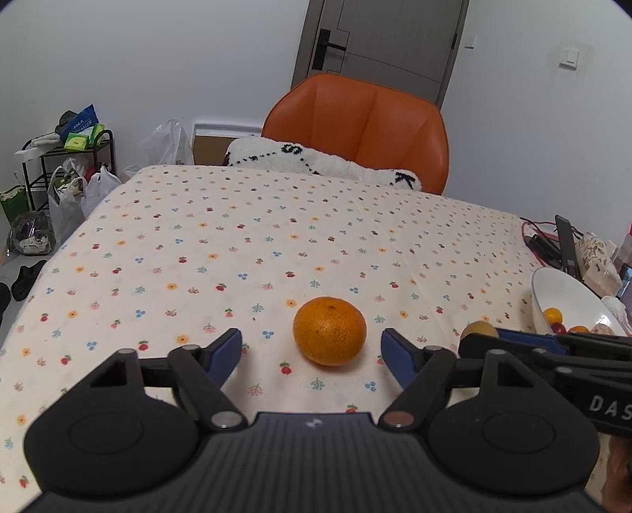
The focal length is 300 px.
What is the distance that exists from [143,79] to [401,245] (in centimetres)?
164.3

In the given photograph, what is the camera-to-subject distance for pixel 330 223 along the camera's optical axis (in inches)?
12.47

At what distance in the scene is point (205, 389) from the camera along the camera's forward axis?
0.072 meters

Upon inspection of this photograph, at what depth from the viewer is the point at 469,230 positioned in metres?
0.389

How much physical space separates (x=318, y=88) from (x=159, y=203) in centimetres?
59.6

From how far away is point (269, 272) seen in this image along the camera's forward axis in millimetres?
234

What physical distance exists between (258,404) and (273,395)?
1.0 cm

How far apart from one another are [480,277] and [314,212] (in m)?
0.203

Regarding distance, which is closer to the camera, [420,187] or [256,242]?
[256,242]

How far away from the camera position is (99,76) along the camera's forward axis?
1.058m

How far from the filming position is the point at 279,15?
3.557 ft

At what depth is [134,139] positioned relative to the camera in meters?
1.353

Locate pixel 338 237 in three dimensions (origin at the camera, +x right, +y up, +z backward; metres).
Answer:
(0.025, 0.027, -0.297)

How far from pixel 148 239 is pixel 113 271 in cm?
4.9

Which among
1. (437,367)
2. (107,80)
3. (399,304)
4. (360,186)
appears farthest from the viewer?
(107,80)

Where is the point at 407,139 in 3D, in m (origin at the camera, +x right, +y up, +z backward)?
(0.236, 0.313, -0.668)

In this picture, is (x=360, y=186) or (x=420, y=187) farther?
(x=420, y=187)

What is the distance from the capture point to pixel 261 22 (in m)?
1.097

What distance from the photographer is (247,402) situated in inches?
5.70

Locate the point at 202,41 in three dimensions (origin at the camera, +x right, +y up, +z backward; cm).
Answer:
(-57.3, 114.3, -110.7)

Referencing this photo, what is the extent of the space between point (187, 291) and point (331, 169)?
533mm

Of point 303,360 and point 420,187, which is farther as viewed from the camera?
point 420,187

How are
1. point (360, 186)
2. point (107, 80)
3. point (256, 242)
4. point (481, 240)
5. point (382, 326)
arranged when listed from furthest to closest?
point (107, 80) > point (360, 186) > point (481, 240) > point (256, 242) > point (382, 326)
